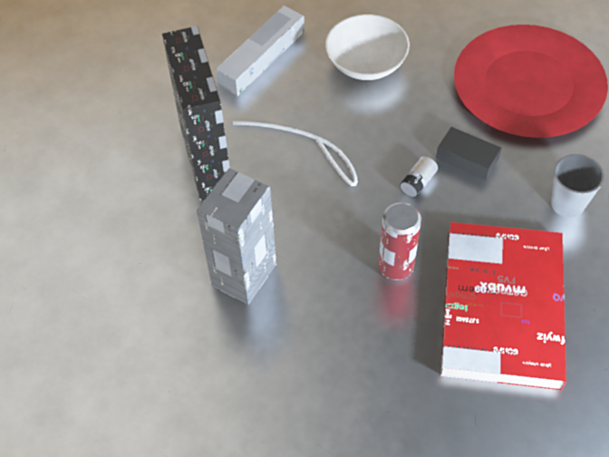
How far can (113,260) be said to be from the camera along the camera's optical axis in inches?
57.23

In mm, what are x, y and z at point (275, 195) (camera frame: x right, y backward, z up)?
(-46, -1516, 53)

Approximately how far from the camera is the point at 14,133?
5.239 ft

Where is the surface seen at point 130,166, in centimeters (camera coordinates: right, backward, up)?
(-28.6, -155.4, 10.2)

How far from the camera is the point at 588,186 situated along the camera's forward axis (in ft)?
4.831

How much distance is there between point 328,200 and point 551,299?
0.373 meters

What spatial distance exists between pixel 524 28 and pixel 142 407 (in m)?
0.936

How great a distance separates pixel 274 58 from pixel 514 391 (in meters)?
0.716

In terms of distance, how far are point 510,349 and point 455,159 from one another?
344mm

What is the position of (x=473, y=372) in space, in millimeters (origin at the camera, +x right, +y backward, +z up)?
(233, -1319, -198)

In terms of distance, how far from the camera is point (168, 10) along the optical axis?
1752mm

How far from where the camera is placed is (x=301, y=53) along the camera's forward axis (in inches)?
66.34

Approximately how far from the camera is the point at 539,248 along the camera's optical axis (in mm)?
1418

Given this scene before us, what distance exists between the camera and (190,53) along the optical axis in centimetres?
138.6

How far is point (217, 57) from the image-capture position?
1.684 m

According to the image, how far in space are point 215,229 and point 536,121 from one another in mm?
612

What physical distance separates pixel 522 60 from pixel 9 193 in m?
0.899

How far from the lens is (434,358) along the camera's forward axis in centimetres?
135.5
